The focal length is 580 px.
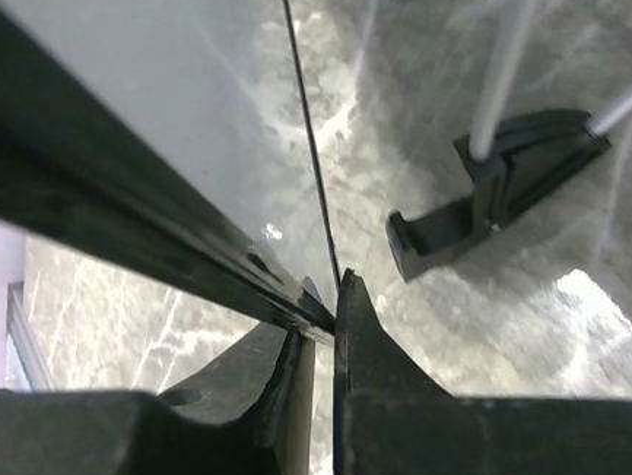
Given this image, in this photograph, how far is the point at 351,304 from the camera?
0.115 meters

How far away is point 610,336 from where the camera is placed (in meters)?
0.154

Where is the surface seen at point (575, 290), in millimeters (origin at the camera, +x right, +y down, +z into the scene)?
(74, 15, 160)

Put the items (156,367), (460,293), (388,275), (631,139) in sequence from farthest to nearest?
(156,367), (388,275), (460,293), (631,139)

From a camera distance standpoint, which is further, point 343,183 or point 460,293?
point 343,183

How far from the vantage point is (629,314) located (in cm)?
14.9

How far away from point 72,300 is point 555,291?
496 millimetres

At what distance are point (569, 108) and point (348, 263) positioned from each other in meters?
0.111

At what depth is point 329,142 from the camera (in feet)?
0.783

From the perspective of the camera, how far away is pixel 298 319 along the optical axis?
99 mm

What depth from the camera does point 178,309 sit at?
373mm

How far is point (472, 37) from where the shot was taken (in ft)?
0.584

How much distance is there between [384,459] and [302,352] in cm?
6.1

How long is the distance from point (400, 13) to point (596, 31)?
7.4 cm

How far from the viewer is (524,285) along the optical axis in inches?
6.82

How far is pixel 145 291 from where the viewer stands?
41.3cm

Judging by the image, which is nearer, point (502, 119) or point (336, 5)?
point (502, 119)

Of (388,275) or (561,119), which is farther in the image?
(388,275)

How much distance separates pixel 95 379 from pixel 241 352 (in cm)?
48.3

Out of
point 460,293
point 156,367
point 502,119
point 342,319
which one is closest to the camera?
point 342,319

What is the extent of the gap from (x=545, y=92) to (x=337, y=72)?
9.3 centimetres

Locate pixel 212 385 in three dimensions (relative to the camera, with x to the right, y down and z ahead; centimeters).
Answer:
(-1.4, 1.9, 7.8)

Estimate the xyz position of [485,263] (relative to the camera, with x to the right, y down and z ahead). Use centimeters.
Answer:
(5.5, 0.8, 18.4)
